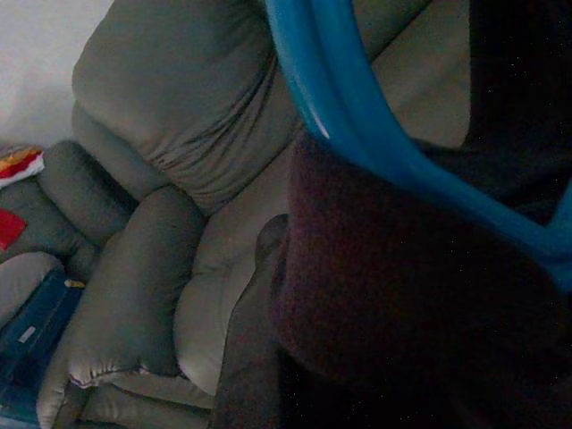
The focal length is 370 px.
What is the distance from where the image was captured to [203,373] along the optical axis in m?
0.659

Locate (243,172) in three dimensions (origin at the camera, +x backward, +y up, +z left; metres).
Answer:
(-0.906, 0.108, 0.113)

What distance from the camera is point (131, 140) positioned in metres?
1.030

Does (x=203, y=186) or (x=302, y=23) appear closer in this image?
(x=302, y=23)

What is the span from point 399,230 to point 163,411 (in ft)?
3.085

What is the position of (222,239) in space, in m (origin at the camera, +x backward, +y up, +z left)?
(-0.817, -0.053, 0.150)

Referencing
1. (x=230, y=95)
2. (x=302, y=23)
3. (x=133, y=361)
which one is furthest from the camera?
(x=230, y=95)

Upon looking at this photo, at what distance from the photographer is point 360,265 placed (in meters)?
0.060

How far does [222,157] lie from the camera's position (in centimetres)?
91.1

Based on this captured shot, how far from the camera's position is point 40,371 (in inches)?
36.57

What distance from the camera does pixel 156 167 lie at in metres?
1.073

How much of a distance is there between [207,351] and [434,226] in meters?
0.655

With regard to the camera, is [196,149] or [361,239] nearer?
[361,239]

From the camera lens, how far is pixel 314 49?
60 mm

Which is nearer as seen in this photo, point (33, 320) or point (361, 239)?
point (361, 239)

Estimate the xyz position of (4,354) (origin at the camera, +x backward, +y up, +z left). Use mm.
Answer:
(-905, -346, 709)

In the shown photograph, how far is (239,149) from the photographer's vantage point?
2.949 ft

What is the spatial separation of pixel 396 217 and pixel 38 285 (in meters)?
1.303

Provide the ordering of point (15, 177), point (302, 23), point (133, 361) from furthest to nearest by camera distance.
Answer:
point (15, 177) > point (133, 361) > point (302, 23)

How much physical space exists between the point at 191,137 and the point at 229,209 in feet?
0.716

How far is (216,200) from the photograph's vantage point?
0.947 meters

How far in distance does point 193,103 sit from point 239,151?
172 mm
